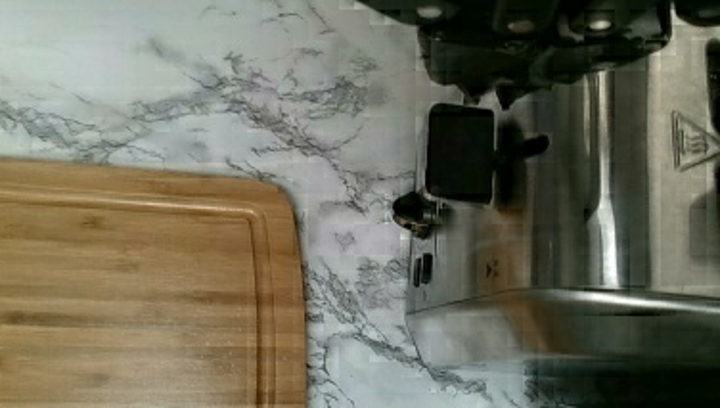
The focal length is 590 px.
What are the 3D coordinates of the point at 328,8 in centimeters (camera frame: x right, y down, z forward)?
(-2.1, -13.1, 39.7)

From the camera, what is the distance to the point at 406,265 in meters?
0.366

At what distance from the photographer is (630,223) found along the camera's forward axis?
0.632 ft

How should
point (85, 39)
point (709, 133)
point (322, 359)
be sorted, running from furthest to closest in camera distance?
1. point (85, 39)
2. point (322, 359)
3. point (709, 133)

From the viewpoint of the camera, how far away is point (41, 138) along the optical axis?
34.6 centimetres

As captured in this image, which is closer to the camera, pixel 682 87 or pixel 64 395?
pixel 682 87

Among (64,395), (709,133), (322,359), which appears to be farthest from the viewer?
(322,359)

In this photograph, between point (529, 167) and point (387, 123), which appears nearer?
point (529, 167)

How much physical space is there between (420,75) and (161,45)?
16.5cm

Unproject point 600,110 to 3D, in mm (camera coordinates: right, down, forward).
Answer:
(82, -32, 200)

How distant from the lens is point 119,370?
0.306 meters

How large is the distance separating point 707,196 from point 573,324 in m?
0.062

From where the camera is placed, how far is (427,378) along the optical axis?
13.79 inches

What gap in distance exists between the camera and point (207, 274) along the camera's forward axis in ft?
1.070

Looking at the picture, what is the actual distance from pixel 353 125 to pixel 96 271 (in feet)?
0.561

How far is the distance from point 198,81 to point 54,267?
0.135 meters

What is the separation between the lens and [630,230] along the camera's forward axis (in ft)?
0.630

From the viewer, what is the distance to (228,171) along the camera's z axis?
14.19 inches

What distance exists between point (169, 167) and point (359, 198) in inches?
4.49

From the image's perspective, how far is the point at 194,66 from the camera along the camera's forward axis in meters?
0.372

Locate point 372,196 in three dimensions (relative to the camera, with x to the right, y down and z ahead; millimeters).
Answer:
(8, -5, 373)

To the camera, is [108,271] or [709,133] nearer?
[709,133]

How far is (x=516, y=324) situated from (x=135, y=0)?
0.308 meters
